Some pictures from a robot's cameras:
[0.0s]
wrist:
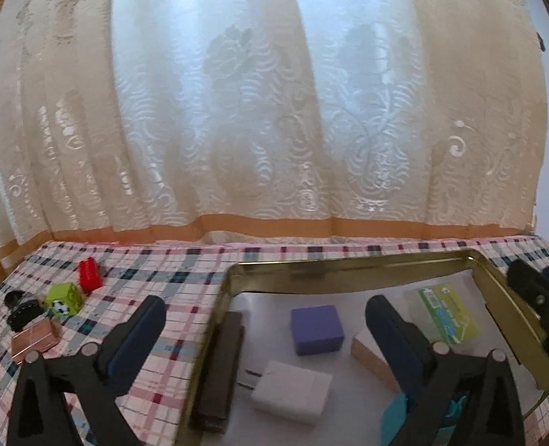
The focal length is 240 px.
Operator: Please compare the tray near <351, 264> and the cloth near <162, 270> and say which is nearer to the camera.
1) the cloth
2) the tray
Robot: 2) the tray
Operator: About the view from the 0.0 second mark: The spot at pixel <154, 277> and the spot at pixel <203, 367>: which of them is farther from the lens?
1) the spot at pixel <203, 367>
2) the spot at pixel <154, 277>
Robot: 2) the spot at pixel <154, 277>
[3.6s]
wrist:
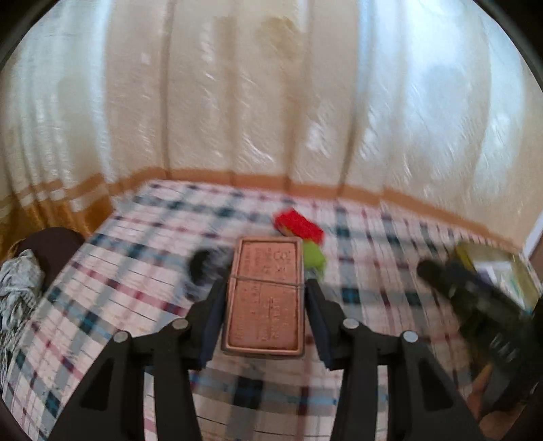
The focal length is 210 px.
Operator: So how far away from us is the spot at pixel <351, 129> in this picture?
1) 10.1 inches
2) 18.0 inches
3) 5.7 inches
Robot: 1) 10.1 inches
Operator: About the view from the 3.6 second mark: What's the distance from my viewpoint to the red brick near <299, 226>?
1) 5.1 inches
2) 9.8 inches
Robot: 2) 9.8 inches
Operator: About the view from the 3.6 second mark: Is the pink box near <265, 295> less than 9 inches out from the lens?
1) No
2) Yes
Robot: 2) Yes
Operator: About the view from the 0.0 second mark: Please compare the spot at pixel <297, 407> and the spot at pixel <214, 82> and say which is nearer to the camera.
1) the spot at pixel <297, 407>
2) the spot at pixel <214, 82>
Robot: 1) the spot at pixel <297, 407>
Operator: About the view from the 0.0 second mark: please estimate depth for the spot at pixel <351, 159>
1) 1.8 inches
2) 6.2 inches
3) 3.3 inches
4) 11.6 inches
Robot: 4) 11.6 inches
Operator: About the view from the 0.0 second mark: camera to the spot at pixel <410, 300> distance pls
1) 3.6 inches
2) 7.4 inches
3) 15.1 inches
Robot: 2) 7.4 inches
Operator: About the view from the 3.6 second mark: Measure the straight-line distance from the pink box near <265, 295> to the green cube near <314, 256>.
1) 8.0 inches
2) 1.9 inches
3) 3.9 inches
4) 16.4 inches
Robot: 3) 3.9 inches
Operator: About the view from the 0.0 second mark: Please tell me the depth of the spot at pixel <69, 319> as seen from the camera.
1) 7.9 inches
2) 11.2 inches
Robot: 1) 7.9 inches
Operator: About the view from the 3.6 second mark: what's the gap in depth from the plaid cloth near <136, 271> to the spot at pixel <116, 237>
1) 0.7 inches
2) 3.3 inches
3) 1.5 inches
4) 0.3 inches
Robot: 3) 1.5 inches
